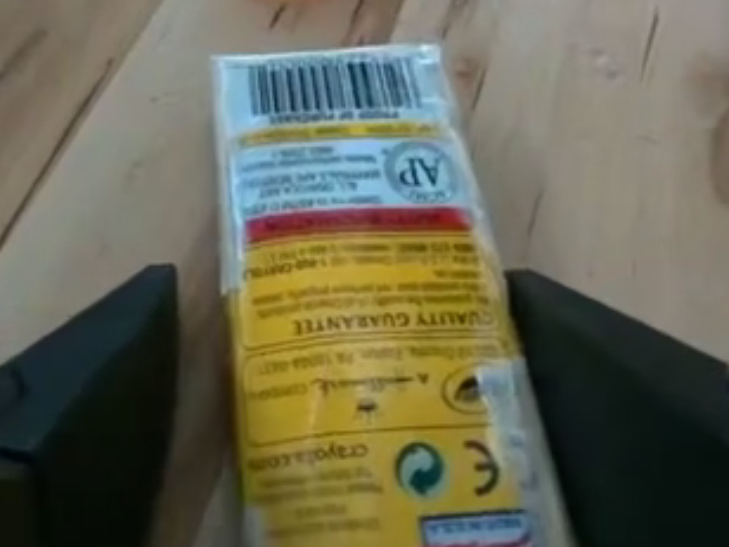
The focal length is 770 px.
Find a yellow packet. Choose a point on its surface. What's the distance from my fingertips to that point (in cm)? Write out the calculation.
Where the fingertips would meet: pixel (336, 317), depth ≈ 11.0 cm
Yellow packet: pixel (360, 318), depth ≈ 9.5 cm
Ahead = object depth - fingertip depth = 9.5 - 11.0 = -1.5 cm
Right of the fingertips ≈ 0.2 cm
Down from the fingertips ≈ -0.2 cm
Straight-line distance = √(ahead² + right² + down²) = √((-1.5)² + 0.2² + (-0.2)²) = 1.5 cm
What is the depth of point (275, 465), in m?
0.087
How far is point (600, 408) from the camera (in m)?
0.079
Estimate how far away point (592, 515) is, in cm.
8.2
